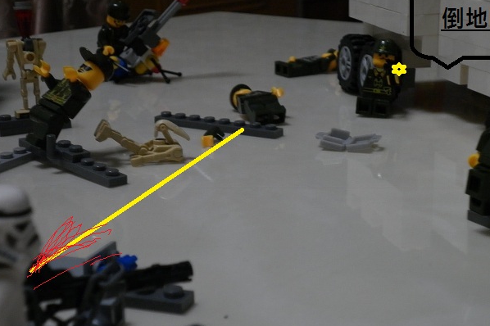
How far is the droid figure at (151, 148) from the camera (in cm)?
37.8
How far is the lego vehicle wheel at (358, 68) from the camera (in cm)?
51.1
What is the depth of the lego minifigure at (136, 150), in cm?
37.8
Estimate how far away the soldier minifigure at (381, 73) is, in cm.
45.7
